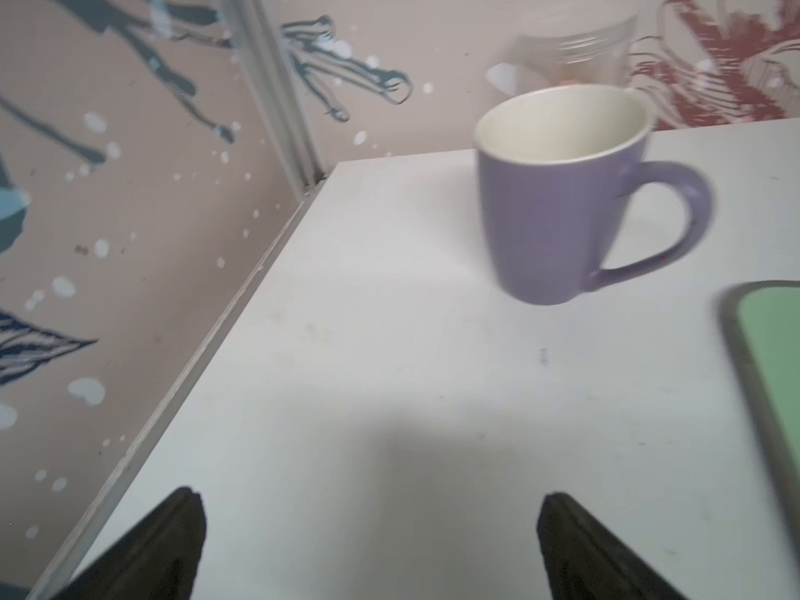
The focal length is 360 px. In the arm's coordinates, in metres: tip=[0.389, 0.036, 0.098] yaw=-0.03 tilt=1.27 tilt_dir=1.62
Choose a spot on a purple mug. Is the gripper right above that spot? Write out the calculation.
Purple mug: pixel (560, 142)
Spot straight below the gripper: (424, 582)
Gap right in the picture: about 0.111 m
Gap up in the picture: about 0.188 m
Picture right, in the arm's axes = (cos(yaw), sin(yaw)) = (cos(-0.03), sin(-0.03)) = (1.000, -0.030)
Picture up, in the arm's axes = (-sin(yaw), cos(yaw)) = (0.030, 1.000)
Move = gap right * picture right + gap up * picture up = 0.111 * (1.000, -0.030) + 0.188 * (0.030, 1.000) = (0.117, 0.185) m
New position = tip + move = (0.389, 0.036) + (0.117, 0.185) = (0.506, 0.221) m
Distance to move = sqrt(0.117^2 + 0.185^2) = 0.219 m
Lined up (within 0.02 m)? 0.219 >= 0.02, so no
